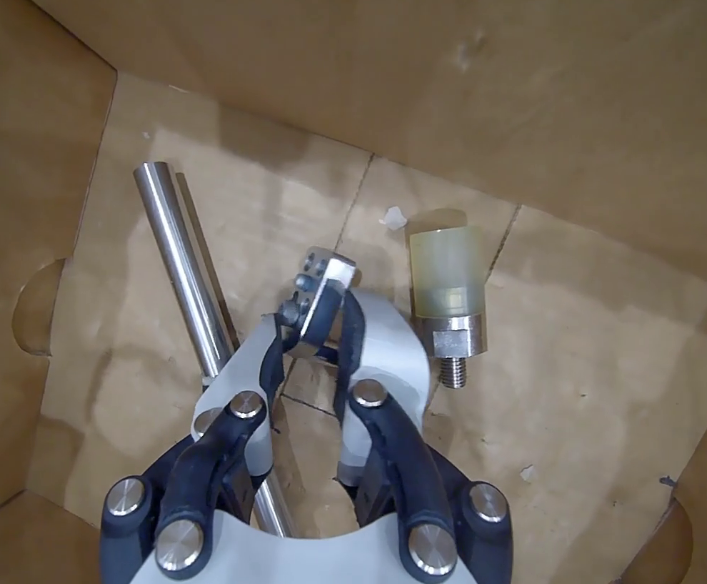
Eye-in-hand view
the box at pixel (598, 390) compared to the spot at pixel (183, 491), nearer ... The spot at pixel (183, 491)
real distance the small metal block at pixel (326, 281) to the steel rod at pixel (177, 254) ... 58 mm
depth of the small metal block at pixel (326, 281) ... 125 mm
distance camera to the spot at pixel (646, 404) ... 141 mm
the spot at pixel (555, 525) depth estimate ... 147 mm
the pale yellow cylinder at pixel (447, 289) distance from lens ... 122 mm
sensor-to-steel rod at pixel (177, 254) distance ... 128 mm
